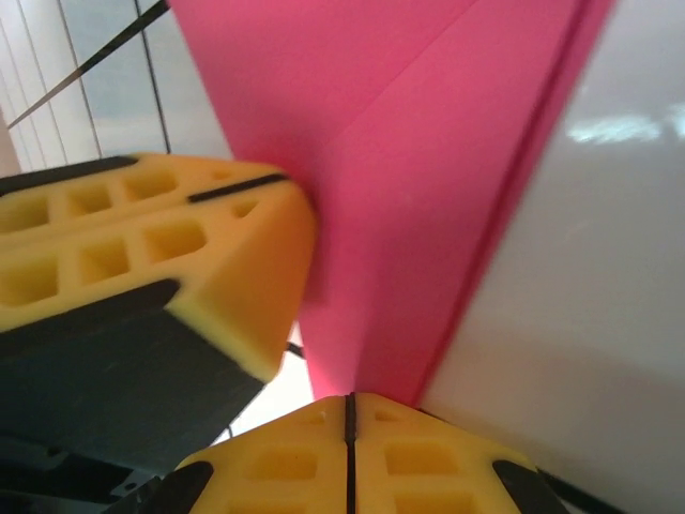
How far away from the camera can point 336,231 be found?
0.304 ft

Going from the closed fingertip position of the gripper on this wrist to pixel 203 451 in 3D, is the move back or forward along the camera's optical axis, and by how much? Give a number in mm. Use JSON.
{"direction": "back", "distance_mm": 26}

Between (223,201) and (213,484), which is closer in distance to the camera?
(213,484)

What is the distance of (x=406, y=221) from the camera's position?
0.08 meters

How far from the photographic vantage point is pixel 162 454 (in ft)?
0.28

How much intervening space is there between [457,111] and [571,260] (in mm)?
27

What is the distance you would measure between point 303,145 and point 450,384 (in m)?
0.06

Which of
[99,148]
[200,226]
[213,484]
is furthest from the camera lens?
[99,148]

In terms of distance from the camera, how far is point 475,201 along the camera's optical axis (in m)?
0.07

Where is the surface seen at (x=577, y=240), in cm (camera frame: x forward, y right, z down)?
(5.6, 3.2, -0.3)

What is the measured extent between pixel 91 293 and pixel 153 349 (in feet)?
0.04

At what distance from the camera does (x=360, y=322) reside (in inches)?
3.76

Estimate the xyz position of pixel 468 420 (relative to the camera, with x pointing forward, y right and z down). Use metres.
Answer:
(0.080, 0.024, 0.030)

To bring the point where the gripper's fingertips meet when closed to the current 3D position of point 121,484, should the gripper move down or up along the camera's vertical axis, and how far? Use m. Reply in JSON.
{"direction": "down", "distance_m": 0.018}

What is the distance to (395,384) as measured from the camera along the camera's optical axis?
92 mm

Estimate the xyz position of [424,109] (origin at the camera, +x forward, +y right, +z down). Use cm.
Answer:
(6.8, 1.3, -2.5)

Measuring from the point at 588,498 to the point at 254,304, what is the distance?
63mm

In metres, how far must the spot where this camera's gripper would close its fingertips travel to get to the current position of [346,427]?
0.02

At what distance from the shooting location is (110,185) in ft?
0.29

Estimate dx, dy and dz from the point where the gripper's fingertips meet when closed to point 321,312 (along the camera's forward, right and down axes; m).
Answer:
(0.013, -0.007, -0.022)

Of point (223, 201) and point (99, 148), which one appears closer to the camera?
point (223, 201)

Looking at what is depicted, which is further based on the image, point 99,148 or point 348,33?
point 99,148

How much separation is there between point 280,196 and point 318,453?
0.05 meters

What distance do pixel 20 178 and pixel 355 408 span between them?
84 millimetres

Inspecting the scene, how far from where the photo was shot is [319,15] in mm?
79

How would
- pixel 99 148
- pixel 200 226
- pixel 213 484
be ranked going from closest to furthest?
pixel 213 484 < pixel 200 226 < pixel 99 148

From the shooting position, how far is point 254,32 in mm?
95
